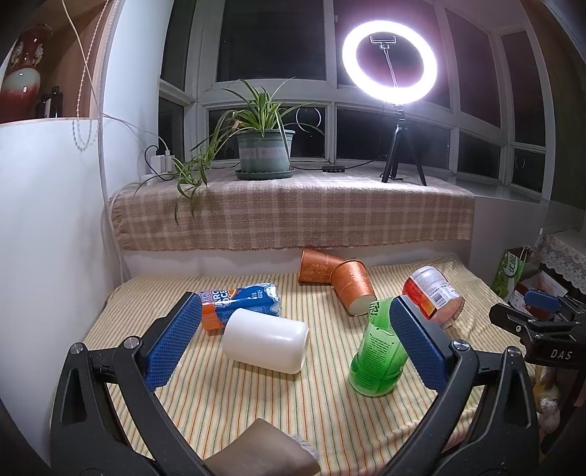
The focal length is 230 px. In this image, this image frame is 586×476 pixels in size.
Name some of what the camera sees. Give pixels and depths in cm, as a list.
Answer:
- white cup [266, 344]: 23.5 cm
- blue cup [238, 300]: 31.2 cm

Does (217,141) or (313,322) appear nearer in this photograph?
(313,322)

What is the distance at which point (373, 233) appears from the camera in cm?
48.4

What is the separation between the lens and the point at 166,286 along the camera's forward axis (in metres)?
0.421

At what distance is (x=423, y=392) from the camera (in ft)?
0.660

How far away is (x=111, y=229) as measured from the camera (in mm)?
406

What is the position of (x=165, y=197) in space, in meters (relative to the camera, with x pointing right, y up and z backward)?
(-0.264, 0.077, -0.410)

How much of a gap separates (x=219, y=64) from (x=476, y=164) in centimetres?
181.9

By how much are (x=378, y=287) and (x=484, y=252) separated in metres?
0.491

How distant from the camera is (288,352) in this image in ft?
0.752

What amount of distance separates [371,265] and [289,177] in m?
0.287

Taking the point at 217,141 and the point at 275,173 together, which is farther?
the point at 275,173

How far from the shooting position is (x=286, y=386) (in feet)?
0.766

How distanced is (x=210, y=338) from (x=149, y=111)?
69.1 cm

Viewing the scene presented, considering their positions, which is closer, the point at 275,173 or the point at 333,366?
the point at 333,366

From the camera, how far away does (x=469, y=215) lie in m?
0.492

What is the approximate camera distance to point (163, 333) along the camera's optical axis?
0.227 ft

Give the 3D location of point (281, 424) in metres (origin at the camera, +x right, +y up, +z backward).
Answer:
(-0.013, -0.207, -0.182)
